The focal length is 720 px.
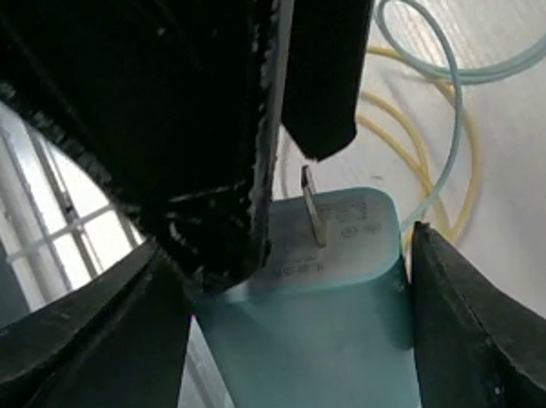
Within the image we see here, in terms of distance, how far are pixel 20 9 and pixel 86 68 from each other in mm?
11

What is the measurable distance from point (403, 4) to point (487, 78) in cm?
6.4

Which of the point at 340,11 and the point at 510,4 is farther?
the point at 510,4

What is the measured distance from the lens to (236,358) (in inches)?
5.36

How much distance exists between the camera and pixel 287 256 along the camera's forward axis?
0.13 m

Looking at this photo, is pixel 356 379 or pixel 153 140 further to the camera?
pixel 356 379

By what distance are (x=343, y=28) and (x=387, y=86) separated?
0.24 meters

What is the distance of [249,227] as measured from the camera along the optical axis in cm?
10.9

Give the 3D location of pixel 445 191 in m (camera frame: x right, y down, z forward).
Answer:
(0.094, -0.007, 0.384)

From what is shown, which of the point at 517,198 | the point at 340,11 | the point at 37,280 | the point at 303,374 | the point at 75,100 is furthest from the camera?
the point at 37,280

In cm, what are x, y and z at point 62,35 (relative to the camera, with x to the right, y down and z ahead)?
(-2.8, -2.3, 9.7)

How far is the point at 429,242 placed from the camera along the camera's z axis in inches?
5.05

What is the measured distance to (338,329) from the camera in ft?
0.43

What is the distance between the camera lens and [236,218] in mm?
108

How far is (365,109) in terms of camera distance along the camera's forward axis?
39.7 cm

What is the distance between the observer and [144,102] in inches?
3.97

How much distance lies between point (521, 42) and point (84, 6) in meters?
0.34

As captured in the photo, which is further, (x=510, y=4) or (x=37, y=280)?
(x=37, y=280)

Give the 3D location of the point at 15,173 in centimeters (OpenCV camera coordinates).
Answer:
(-15.3, -1.9, 43.5)

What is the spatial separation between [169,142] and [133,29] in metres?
0.02

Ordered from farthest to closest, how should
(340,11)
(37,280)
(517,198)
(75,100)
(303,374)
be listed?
(37,280), (517,198), (340,11), (303,374), (75,100)

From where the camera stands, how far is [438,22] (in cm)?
39.2
